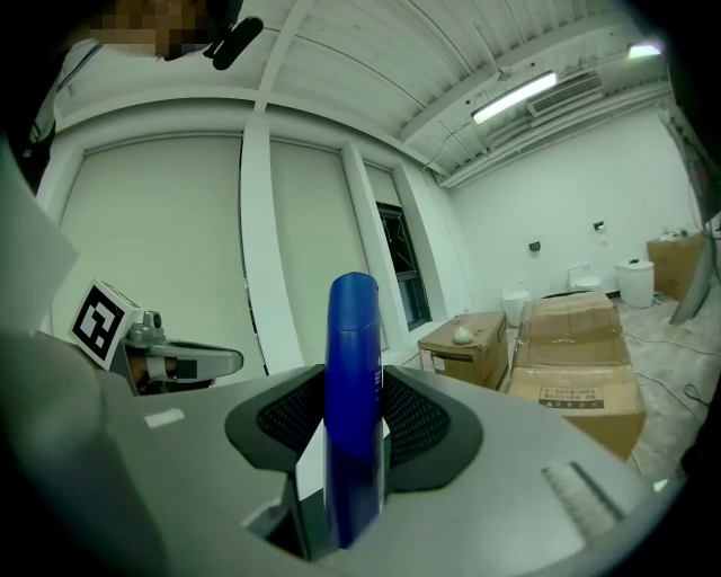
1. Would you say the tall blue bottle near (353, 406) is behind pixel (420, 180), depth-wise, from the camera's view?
Nope.
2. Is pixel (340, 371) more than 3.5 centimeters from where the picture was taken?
Yep.
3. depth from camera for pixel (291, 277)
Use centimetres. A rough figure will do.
111 centimeters.
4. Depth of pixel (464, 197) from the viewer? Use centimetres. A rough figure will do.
249 centimeters.
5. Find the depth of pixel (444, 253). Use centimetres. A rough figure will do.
200 centimeters.
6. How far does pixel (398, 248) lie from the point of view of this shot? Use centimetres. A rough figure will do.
209 centimeters.
